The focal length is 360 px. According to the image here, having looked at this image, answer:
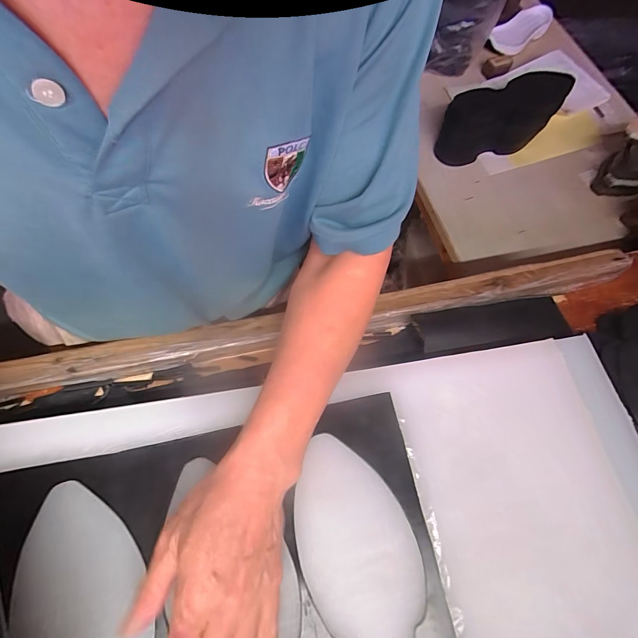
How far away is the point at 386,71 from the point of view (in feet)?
0.77

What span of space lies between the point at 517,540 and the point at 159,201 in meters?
0.39

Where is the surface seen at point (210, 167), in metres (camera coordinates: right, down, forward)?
(-0.065, -0.091, 0.220)

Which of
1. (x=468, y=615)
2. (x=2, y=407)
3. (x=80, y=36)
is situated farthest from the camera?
(x=2, y=407)

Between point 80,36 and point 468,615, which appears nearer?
point 80,36

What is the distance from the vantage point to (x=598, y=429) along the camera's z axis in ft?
1.20

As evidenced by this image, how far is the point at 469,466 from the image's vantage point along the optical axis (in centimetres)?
33.8

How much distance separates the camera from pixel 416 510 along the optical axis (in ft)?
1.06

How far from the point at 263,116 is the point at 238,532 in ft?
0.90

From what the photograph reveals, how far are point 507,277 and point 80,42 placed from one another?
469mm

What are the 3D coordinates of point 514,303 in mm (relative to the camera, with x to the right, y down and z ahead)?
(254, -20, 474)

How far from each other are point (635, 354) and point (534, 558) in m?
0.27

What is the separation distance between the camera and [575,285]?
0.51m

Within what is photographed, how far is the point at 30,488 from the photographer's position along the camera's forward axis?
0.30 meters

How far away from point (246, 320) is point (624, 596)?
0.42 metres

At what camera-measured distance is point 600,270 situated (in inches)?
19.70

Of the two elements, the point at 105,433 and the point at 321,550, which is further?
the point at 105,433

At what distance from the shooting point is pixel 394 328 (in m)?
0.45

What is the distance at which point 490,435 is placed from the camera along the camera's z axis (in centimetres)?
35.3

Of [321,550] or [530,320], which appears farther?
[530,320]

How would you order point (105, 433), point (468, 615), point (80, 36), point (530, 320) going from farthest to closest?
point (530, 320) > point (105, 433) > point (468, 615) > point (80, 36)

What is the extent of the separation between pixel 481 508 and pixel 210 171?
0.35 metres

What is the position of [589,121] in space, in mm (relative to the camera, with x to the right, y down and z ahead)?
(722, -526, 974)
